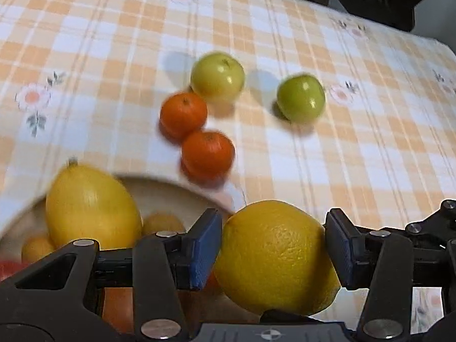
Going left to right through the image, is the green apple located at (301, 98) the first of the yellow-green apple located at (218, 77) and the green apple located at (301, 98) you would count?
A) no
B) yes

A

Sweeping your eyes across the image from left to right, which do you reach first, the green apple located at (301, 98) or the big lemon located at (92, 209)?
A) the big lemon
B) the green apple

A

To move the view from the big lemon located at (92, 209) over to the yellow-green apple located at (218, 77), should the camera pan left or right?
A) right
B) left

A

Sweeping your gaze down the frame from its upper edge, which would you notice first, the green apple located at (301, 98) or the round yellow-orange citrus located at (275, 257)?
A) the green apple
B) the round yellow-orange citrus

A

